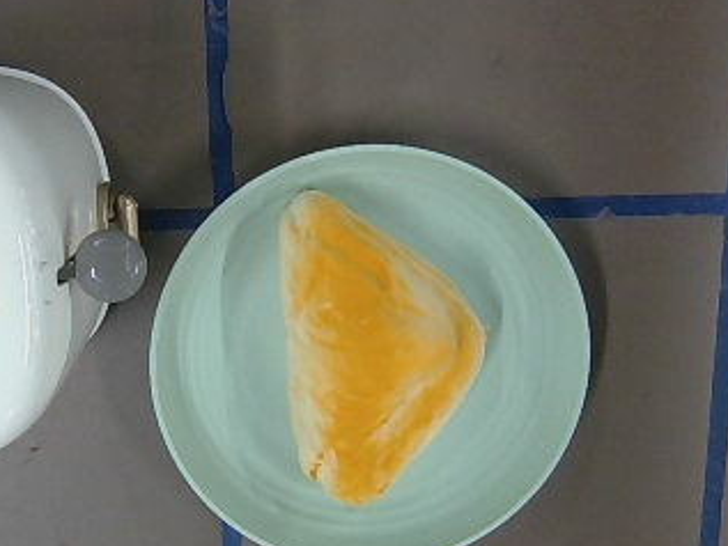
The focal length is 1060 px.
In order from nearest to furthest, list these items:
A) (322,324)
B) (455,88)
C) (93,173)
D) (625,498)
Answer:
(93,173) < (322,324) < (455,88) < (625,498)

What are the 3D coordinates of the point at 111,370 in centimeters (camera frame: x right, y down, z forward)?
(-11.9, 4.6, 49.3)

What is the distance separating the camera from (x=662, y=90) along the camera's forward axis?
19.65 inches

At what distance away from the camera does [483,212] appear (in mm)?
484

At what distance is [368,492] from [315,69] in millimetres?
193

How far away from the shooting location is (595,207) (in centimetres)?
50.6

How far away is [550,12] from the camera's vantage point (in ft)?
1.594

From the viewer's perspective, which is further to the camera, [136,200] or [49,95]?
[136,200]

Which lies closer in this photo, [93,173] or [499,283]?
[93,173]

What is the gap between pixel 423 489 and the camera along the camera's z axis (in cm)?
51.3

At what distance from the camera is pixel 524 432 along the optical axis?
1.666 ft

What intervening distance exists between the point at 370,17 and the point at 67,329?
0.695 feet

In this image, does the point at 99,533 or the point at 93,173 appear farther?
the point at 99,533

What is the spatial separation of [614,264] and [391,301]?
0.120 metres

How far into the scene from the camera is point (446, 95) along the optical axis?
19.17 inches

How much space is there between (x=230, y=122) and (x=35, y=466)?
0.623 ft

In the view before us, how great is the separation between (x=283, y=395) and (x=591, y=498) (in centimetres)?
16.3

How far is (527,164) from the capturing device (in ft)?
1.633

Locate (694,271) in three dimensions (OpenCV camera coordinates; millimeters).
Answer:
(155, 0, 518)

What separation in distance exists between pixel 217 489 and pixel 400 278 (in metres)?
0.133

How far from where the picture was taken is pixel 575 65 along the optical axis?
492mm

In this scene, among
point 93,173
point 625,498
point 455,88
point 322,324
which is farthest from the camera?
point 625,498

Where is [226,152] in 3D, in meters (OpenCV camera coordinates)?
(-0.063, -0.055, 0.480)
